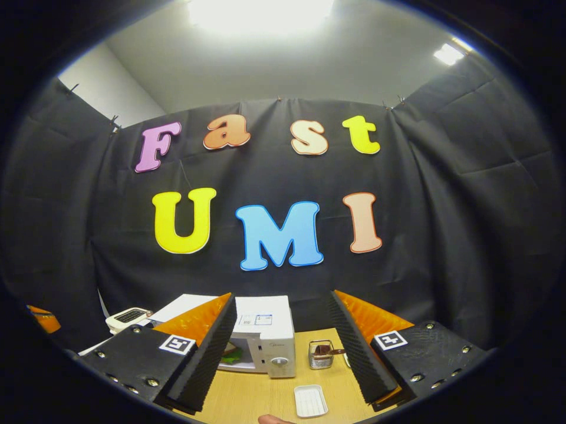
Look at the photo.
Input: When you look at this picture and think about how far things are from the camera, which would you say is nearer, the spot at pixel <358, 308> or the spot at pixel <288, 245>?
Output: That would be the spot at pixel <358, 308>.
Input: Say the depth of the spot at pixel <433, 156>.
Output: Approximately 66.8 cm.
Input: Camera distance of the spot at pixel <347, 247>?
Output: I'd say 78.0 cm.
Input: how far away is the spot at pixel <341, 257> from the camera in this shot
Output: Around 76.8 cm.
Input: How far back from the lens is the spot at pixel <215, 246>?
Output: I'd estimate 72.3 cm.
